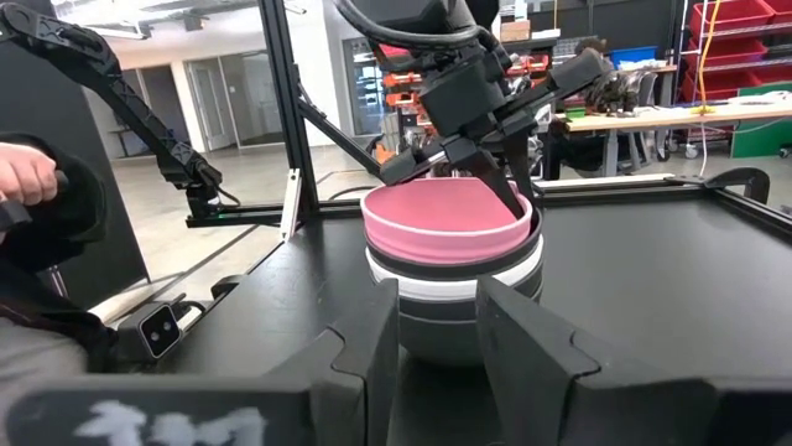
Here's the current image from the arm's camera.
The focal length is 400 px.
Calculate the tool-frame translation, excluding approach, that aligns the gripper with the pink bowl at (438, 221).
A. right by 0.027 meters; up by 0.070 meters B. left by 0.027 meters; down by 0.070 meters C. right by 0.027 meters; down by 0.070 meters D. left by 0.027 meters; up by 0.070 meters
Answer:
C
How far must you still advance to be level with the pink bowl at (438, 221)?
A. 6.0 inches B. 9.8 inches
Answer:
B
